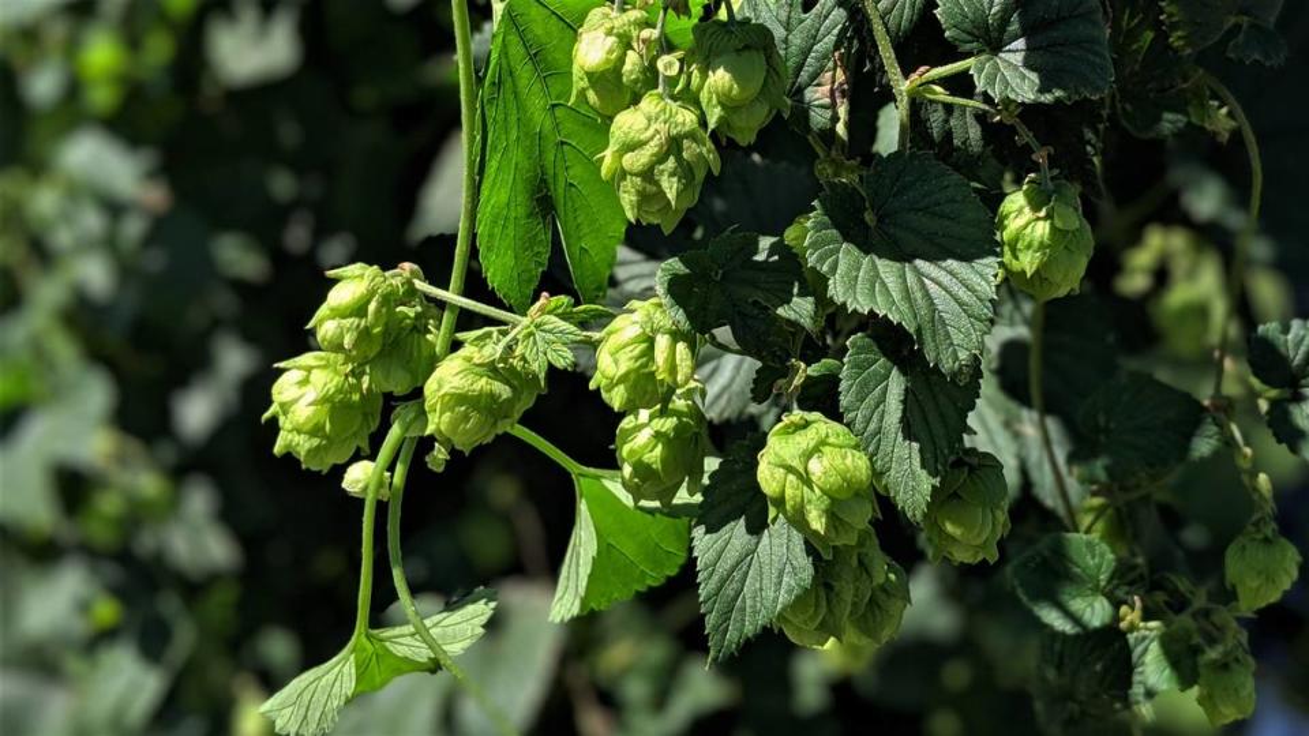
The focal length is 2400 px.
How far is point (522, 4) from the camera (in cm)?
65.0
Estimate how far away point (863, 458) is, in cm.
58.0
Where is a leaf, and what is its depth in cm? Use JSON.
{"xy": [911, 254], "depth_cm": 59.6}
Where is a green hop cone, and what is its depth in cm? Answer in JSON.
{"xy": [657, 160], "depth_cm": 58.0}
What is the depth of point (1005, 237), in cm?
60.4
